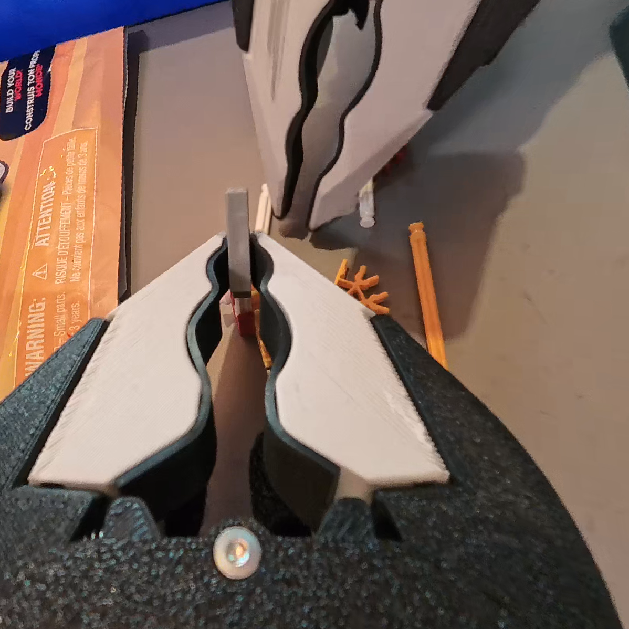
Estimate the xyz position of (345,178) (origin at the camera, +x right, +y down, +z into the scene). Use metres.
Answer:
(0.009, -0.050, 0.152)

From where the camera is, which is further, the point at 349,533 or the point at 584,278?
the point at 584,278

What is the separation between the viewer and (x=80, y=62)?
21.0 cm

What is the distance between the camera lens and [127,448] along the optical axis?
0.214 ft

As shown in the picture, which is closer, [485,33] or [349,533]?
[349,533]

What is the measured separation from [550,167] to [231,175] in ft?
0.458

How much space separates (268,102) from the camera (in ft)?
0.466

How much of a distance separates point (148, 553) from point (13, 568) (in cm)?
1.8

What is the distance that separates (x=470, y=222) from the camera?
0.614 feet

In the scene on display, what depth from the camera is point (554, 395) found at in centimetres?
16.4

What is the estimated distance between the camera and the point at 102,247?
176 mm

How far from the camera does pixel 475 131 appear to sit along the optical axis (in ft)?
0.663

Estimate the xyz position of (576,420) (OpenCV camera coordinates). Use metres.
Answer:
(0.084, 0.034, 0.161)

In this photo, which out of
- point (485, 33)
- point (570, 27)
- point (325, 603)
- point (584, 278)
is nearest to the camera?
point (325, 603)

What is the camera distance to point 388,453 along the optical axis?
0.236ft

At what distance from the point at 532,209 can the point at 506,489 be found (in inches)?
5.88

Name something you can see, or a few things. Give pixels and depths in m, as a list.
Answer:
- tabletop (561, 433): 0.160 m
- shiny metal screw (236, 552): 0.053 m

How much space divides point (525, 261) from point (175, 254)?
0.146m
